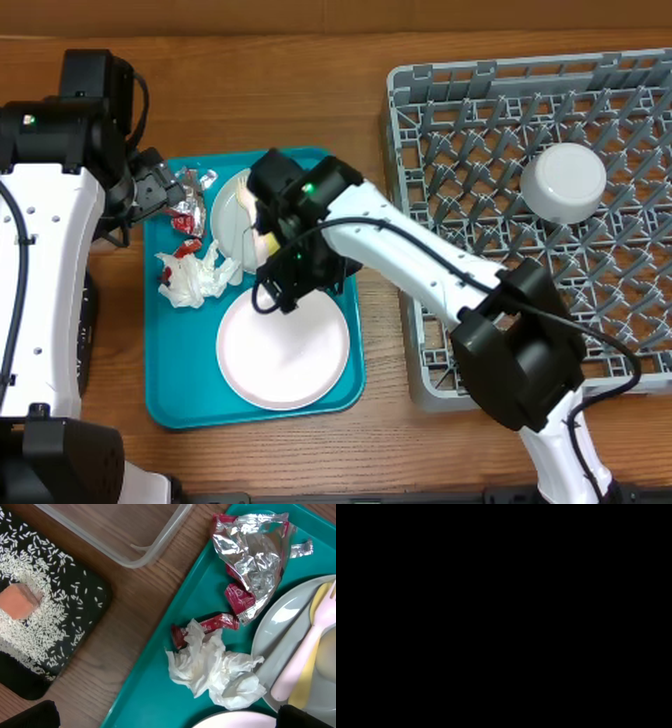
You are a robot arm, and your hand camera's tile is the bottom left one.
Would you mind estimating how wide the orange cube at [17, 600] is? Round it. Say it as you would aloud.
Four centimetres.
